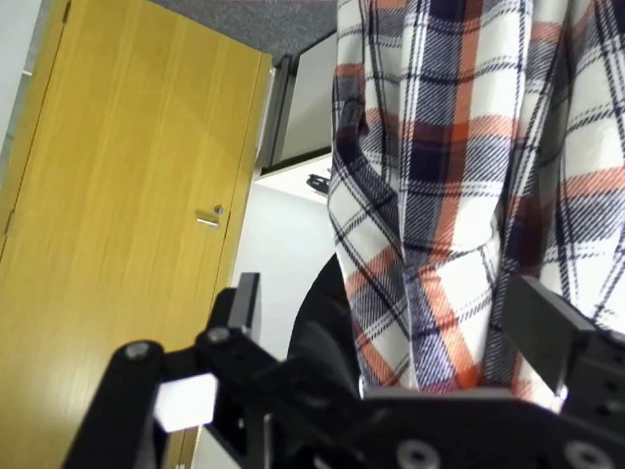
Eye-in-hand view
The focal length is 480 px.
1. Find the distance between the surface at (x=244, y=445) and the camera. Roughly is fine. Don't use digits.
Ten centimetres.
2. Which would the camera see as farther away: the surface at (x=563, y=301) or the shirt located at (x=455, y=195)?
The shirt located at (x=455, y=195).
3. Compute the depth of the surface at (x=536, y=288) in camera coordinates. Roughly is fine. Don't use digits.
Fifteen centimetres.
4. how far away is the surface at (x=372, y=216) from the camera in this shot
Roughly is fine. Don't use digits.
Thirty-six centimetres.
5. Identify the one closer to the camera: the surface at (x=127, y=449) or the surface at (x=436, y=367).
The surface at (x=127, y=449).
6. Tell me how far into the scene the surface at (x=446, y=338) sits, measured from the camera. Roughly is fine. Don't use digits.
Twenty-eight centimetres.
